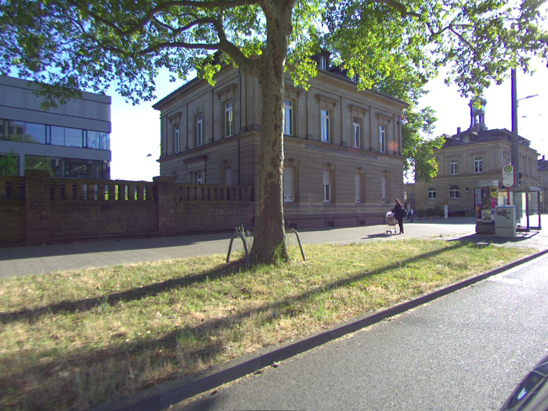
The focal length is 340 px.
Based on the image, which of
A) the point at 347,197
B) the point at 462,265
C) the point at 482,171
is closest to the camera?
the point at 462,265

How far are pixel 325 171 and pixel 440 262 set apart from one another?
47.8 ft

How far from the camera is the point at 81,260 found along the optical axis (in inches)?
339

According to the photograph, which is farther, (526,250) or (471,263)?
(526,250)

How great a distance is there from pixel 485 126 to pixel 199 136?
173ft

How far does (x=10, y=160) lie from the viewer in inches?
1503

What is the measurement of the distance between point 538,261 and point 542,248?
99.2 inches

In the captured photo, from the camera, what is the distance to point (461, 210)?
162 ft

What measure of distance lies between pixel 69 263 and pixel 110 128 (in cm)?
4252

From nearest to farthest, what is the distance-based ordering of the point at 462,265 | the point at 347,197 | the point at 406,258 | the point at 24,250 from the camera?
the point at 462,265 → the point at 406,258 → the point at 24,250 → the point at 347,197

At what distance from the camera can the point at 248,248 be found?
7623mm

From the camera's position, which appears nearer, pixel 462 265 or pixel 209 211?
pixel 462 265

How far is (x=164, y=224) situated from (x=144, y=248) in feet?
11.9

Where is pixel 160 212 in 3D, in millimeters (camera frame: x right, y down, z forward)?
(-4959, 299, 14709)

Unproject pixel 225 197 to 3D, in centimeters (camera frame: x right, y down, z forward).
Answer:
(-246, -39, 1723)

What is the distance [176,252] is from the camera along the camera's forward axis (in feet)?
33.1

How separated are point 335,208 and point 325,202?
105 cm

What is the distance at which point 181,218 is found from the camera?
608 inches

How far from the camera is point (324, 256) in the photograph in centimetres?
915

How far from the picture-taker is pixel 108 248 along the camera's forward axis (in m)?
10.9

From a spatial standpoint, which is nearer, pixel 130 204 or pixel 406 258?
pixel 406 258

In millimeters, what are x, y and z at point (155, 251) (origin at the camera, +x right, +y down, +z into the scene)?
(-3568, 1348, 10193)

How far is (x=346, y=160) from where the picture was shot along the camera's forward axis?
2344 cm
